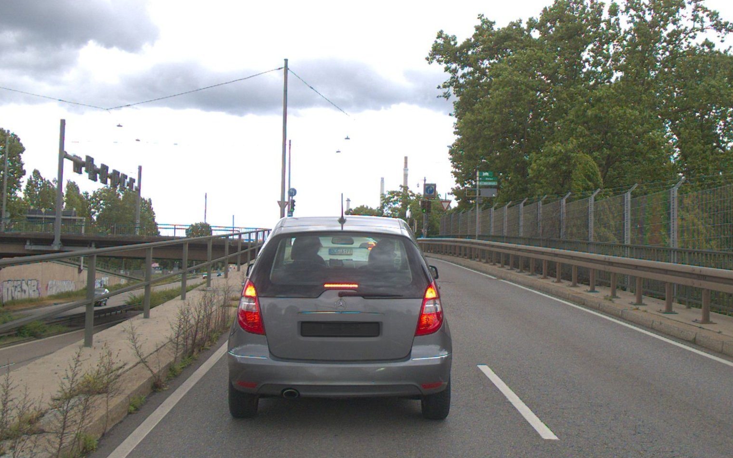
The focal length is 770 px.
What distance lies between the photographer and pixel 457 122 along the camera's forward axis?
43630mm

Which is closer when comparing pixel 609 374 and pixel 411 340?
pixel 411 340

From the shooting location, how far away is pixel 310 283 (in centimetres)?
618

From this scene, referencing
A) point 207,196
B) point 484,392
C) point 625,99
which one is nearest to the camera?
point 484,392

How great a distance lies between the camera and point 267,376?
18.5ft

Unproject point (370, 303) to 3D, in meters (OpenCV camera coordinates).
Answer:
(0.03, 0.52, 5.70)

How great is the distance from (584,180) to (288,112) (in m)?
28.0

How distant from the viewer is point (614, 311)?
13775 millimetres

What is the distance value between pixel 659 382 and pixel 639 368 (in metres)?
0.80

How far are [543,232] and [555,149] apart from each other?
773 centimetres

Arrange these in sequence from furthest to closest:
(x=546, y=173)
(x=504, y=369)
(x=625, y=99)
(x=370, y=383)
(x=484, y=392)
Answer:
1. (x=625, y=99)
2. (x=546, y=173)
3. (x=504, y=369)
4. (x=484, y=392)
5. (x=370, y=383)

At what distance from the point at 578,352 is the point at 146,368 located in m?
5.18

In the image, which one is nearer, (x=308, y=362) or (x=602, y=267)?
(x=308, y=362)

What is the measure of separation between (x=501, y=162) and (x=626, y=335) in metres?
27.5

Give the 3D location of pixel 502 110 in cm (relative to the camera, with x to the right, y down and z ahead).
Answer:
(644, -534, 3655)

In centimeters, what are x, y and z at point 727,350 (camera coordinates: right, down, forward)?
(458, 148, 981)

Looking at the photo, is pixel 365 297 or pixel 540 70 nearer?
pixel 365 297

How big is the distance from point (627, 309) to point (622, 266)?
191 cm

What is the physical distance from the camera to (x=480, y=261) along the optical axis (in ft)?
98.1

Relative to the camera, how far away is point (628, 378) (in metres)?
7.96

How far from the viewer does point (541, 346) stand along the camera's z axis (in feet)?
32.7

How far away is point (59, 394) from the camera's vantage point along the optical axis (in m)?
6.14

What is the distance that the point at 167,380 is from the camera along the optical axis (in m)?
7.37
